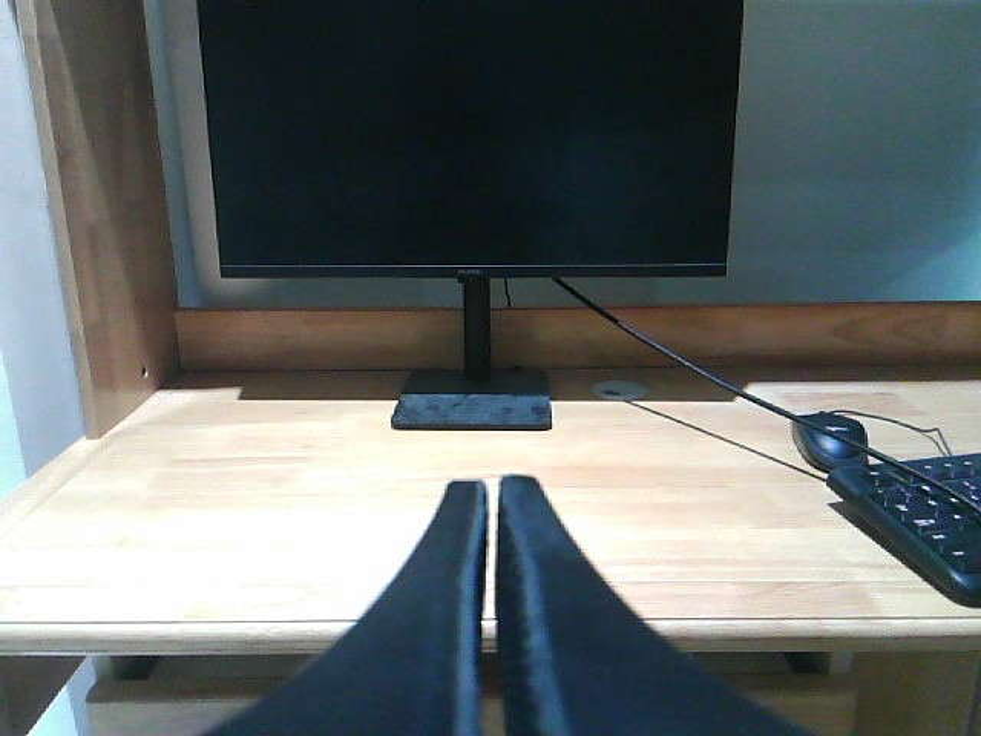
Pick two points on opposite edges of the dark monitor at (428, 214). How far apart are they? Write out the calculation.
Real size ≈ 54.6 cm
Endpoints: (215, 214), (728, 214)
Size in the image = 728 - 215 = 513 px
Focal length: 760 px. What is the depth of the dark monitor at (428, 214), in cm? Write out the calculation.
Depth = focal length × real size / size in the image = 760 × 54.6 / 513 = 80.9 cm
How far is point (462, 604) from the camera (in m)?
0.080
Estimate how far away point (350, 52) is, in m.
0.767
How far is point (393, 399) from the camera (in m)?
0.888
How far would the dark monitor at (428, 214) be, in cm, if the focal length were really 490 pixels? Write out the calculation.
Depth = focal length × real size / size in the image = 490 × 54.6 / 513 = 52.2 cm
